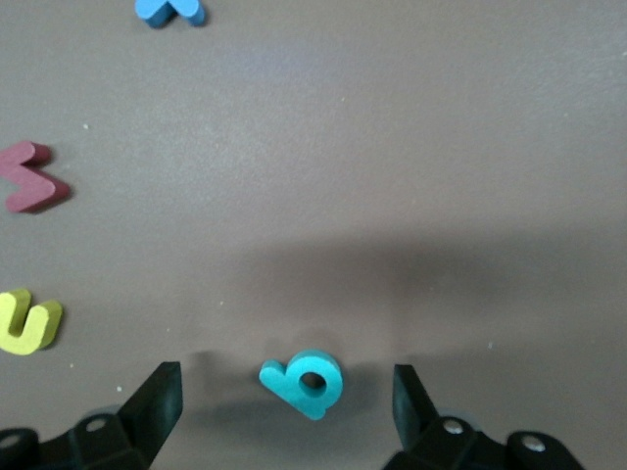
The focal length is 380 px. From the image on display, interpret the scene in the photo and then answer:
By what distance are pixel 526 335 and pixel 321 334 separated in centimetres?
8.5

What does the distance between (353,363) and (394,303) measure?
0.103 ft

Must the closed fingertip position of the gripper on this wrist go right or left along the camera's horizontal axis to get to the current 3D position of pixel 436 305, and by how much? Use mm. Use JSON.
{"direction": "right", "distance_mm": 61}

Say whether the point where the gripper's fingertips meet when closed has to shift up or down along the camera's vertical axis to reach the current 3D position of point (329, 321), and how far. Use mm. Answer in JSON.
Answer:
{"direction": "up", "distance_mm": 24}

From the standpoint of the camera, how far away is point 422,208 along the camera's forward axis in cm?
15.3

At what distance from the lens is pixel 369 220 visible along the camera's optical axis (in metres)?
0.15

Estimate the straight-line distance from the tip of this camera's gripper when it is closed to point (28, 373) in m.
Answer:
0.12

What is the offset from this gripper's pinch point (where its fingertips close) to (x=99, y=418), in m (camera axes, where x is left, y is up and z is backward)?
(0.084, -0.020, 0.000)

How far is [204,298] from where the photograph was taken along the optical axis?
160 mm

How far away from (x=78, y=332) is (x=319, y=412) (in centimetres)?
11.0

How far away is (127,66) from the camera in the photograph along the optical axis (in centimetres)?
15.2

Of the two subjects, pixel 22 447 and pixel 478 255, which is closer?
pixel 22 447

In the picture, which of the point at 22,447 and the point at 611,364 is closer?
the point at 22,447

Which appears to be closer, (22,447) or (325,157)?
(22,447)

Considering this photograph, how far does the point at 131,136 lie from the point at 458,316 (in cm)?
15.4

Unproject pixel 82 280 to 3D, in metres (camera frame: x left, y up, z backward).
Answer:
(0.100, -0.019, -0.162)

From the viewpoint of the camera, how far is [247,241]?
0.516 feet

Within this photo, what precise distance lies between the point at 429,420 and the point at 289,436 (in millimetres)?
76

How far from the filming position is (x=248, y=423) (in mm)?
165

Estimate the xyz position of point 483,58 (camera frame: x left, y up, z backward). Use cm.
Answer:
(-6.5, 7.0, -14.6)

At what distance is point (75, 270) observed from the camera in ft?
0.53

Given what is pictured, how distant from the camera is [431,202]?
15.3cm

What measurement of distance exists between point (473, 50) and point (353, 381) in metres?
0.14

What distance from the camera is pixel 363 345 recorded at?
0.523 feet

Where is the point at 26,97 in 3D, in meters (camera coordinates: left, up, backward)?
(0.119, 0.057, -0.155)
